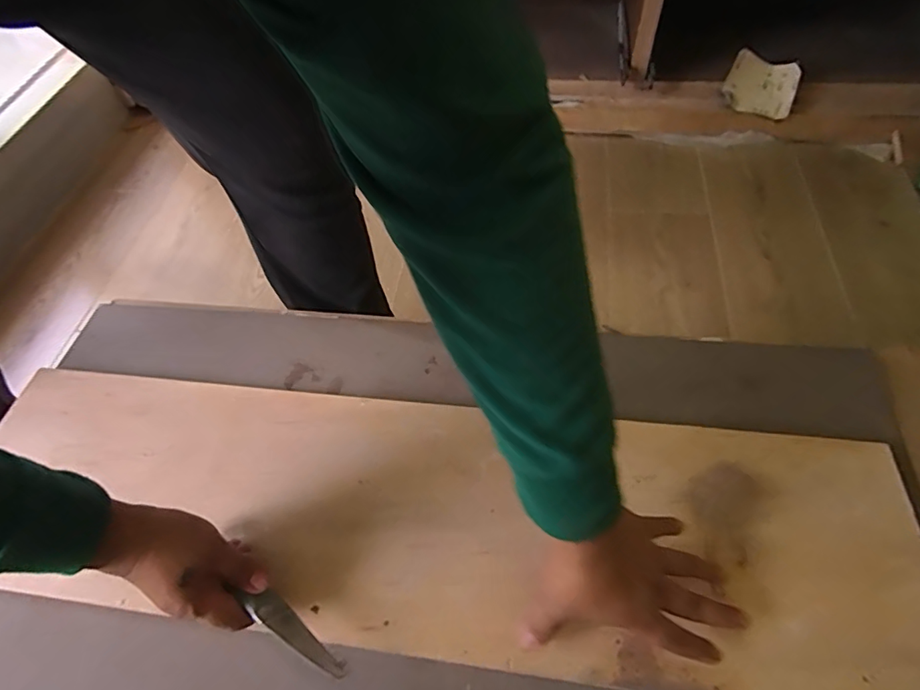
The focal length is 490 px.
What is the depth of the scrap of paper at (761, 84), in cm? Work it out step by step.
Edge pixels: (726, 76), (796, 95)
True size ≈ 16.2 cm
Size in pixels = √((796 − 726)² + (95 − 76)²) = 73 px
Distance = focal length × true size ÷ size in pixels = 490 × 16.2 ÷ 73 = 108.7 cm
